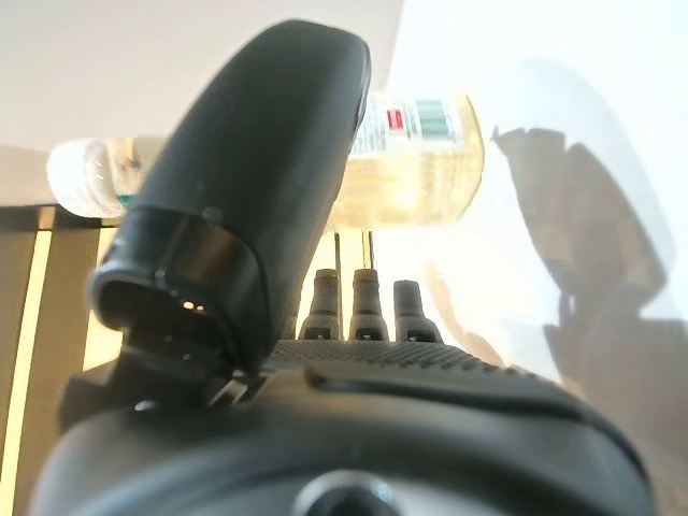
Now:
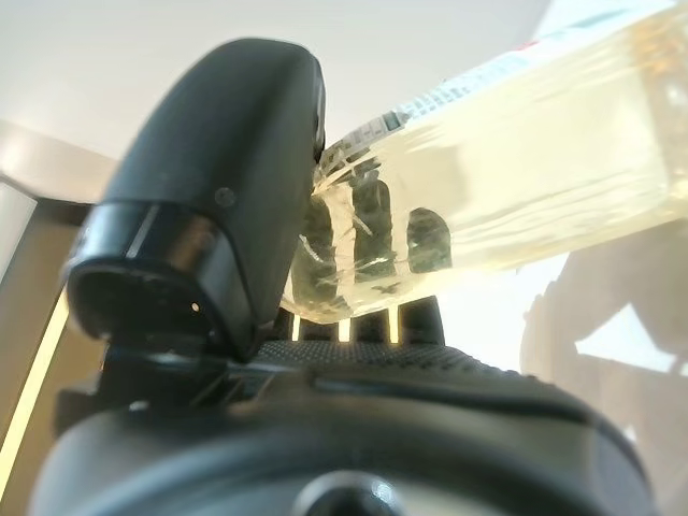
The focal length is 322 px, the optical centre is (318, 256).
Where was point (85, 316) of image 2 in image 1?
on the gripper
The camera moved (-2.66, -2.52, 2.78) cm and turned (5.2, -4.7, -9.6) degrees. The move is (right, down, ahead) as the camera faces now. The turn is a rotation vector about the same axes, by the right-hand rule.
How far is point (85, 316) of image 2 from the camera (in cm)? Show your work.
In image 1: it moves with the camera, so can't triangulate
Estimated depth: about 5.2 cm
